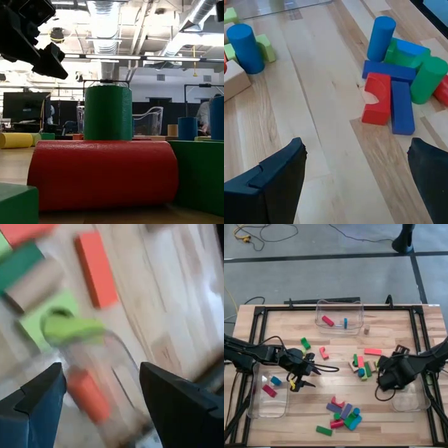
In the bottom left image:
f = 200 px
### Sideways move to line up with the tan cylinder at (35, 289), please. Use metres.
The side offset from the fingertips to the tan cylinder at (35, 289) works out to 0.061 m to the left.

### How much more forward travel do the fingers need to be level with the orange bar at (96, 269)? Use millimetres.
To be level with the orange bar at (96, 269), the gripper must still advance 160 mm.

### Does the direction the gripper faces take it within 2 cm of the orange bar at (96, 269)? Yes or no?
no

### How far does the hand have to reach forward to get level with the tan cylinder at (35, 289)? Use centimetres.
Along the gripper's pointing direction, the tan cylinder at (35, 289) lies ahead of the fingertips by 10.8 cm.

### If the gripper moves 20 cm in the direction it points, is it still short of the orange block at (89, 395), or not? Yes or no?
no

